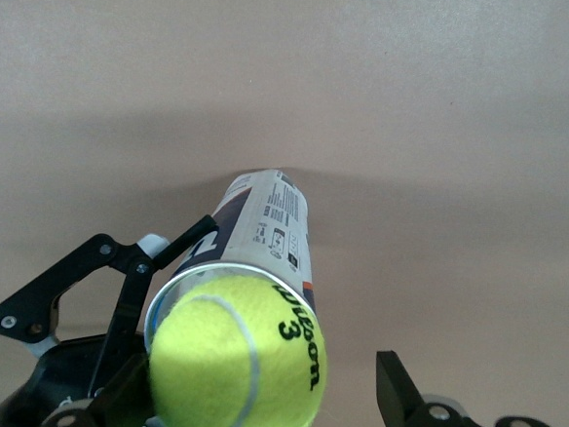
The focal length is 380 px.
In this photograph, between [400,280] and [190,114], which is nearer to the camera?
[190,114]

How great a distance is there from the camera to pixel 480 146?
1.082ft

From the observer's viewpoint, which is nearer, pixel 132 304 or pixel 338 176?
pixel 132 304

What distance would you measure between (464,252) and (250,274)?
28.5 cm

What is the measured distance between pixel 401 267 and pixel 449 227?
6.0cm

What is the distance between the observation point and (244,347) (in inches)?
5.06

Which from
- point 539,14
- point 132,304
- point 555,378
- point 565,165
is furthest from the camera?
point 555,378

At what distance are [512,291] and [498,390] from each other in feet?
0.43

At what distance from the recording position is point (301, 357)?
0.14 m

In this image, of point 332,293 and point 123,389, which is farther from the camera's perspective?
point 332,293

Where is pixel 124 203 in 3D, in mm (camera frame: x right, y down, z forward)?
(-152, -10, 360)

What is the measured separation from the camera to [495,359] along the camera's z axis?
0.41 meters

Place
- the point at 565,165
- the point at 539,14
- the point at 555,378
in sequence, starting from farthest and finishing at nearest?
1. the point at 555,378
2. the point at 565,165
3. the point at 539,14

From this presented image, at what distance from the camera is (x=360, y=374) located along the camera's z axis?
1.378 ft

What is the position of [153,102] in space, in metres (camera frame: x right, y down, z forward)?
(-0.113, -0.095, 0.328)

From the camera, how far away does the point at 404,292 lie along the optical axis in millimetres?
382

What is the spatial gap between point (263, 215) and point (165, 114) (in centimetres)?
17.4

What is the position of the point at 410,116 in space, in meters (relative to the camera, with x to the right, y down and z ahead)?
(0.109, -0.083, 0.323)

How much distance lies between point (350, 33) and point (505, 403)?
1.435ft

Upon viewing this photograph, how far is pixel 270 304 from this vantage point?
0.14 metres

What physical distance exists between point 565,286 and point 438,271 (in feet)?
0.43

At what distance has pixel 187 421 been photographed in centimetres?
13.0

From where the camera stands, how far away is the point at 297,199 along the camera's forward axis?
0.29 m
